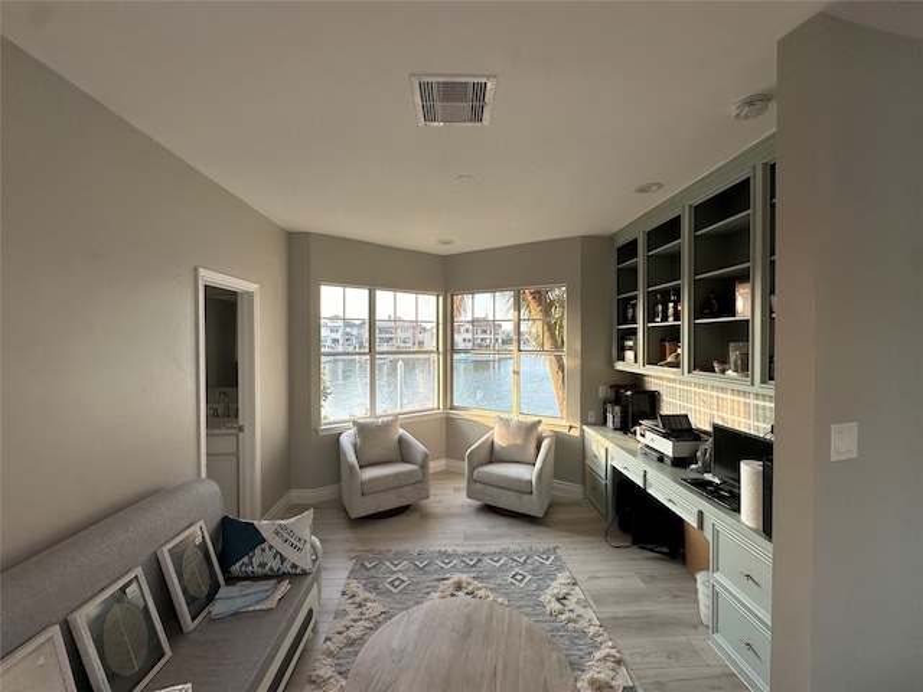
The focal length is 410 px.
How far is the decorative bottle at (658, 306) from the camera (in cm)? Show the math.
Endpoints: (658, 293), (658, 322)
Actual size ≈ 24.5 cm
Apparent size = 322 − 293 = 29 px
Distance from the camera = focal length × actual size / apparent size = 410 × 24.5 / 29 = 346.4 cm
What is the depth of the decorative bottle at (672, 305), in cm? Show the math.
Endpoints: (673, 288), (673, 322)
Actual size ≈ 26.1 cm
Apparent size = 322 − 288 = 34 px
Distance from the camera = focal length × actual size / apparent size = 410 × 26.1 / 34 = 314.7 cm
